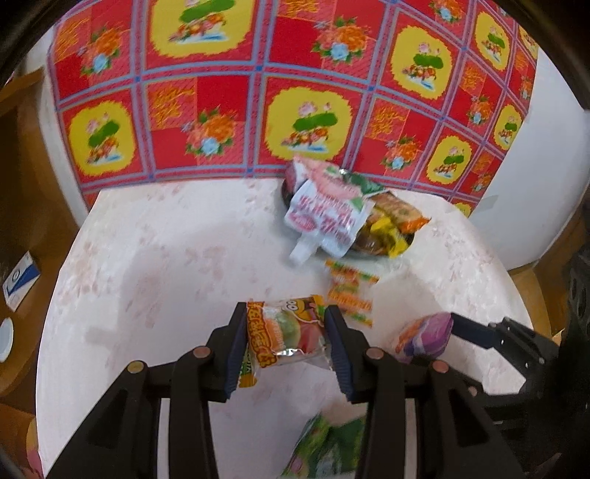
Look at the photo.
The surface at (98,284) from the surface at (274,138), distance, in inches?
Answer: 10.7 inches
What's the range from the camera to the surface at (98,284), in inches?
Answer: 6.3 inches
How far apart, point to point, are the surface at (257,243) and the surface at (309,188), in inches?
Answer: 3.0 inches
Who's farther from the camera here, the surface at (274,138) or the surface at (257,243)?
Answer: the surface at (274,138)
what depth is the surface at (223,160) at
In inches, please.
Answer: 11.3 inches
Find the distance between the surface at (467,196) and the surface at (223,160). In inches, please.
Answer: 21.5 inches
